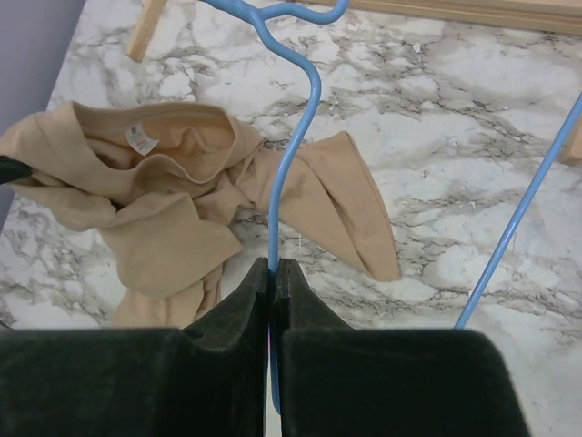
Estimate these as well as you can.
1. Compute the depth of the point at <472, 301> in camera coordinates.
0.353 m
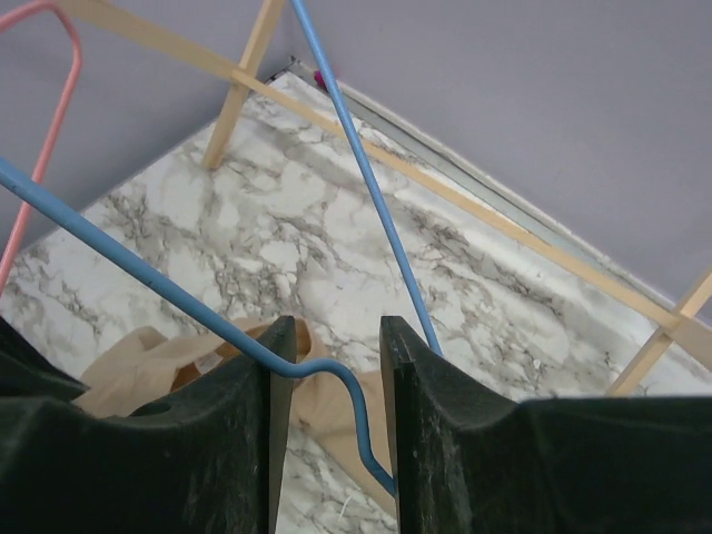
2. Compute the depth of the point at <363, 105> in camera coordinates.
0.716 m
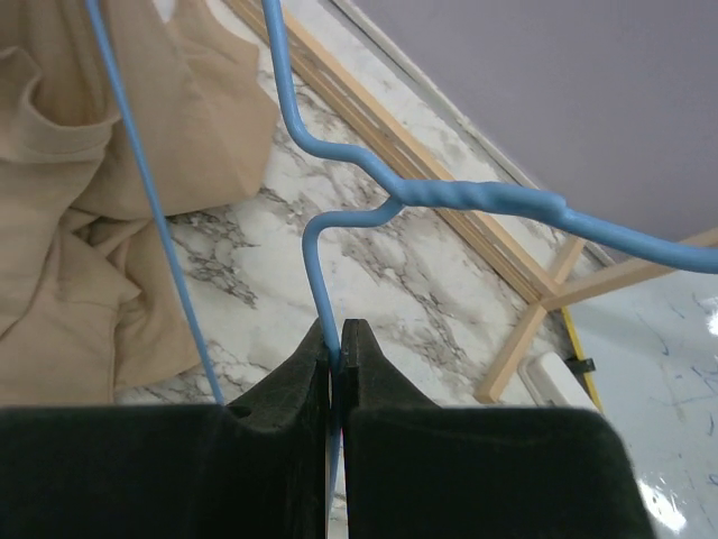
3. Compute the depth of the point at <607, 271> in camera coordinates.
0.407 m
